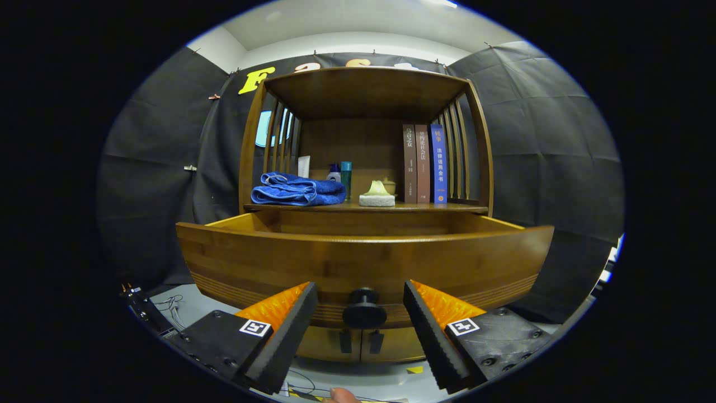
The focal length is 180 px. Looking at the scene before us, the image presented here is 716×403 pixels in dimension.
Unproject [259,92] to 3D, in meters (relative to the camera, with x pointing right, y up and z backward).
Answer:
(-0.261, 0.339, -0.313)

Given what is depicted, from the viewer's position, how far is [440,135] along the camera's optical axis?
46.2 cm

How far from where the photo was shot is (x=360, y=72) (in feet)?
1.066

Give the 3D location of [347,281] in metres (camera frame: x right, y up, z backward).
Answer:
(-0.015, -0.079, -0.161)

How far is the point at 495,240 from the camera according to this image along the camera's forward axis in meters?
0.157

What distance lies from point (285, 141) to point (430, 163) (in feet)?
1.502

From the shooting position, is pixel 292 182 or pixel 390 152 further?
pixel 390 152

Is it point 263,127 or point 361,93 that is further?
point 263,127

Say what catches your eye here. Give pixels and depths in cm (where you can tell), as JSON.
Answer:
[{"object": "white tube", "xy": [304, 166], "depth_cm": 59.2}, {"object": "pale sponge-like block", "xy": [377, 195], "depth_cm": 35.4}, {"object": "countertop", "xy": [425, 207], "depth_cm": 33.3}, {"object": "folded blue towel", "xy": [296, 189], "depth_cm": 36.6}, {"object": "round dark knob", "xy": [363, 308]}, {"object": "drawer", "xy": [363, 263], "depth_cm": 15.9}]

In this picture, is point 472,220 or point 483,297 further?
point 472,220

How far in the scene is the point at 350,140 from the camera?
25.69 inches

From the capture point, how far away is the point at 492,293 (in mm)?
163

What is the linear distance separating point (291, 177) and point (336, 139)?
11.96 inches

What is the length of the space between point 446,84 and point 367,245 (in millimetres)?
501

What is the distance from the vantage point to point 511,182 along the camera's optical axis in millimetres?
676

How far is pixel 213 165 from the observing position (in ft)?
2.969

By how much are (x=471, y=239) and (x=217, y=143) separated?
1452 millimetres

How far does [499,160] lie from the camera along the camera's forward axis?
2.401ft
